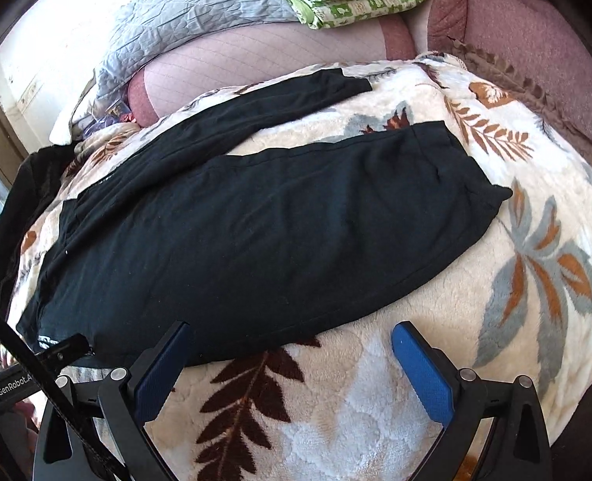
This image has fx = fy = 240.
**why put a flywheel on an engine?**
It stores rotational energy to smooth out the engine's speed between power strokes.

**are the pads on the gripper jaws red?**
No, they're blue

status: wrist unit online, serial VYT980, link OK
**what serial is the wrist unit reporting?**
The wrist unit reports serial VYT980.

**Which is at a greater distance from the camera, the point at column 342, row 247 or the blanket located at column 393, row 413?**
point at column 342, row 247

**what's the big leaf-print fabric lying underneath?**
The black garment

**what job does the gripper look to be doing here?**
Handling or folding clothing

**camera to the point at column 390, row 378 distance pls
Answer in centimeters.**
9.1

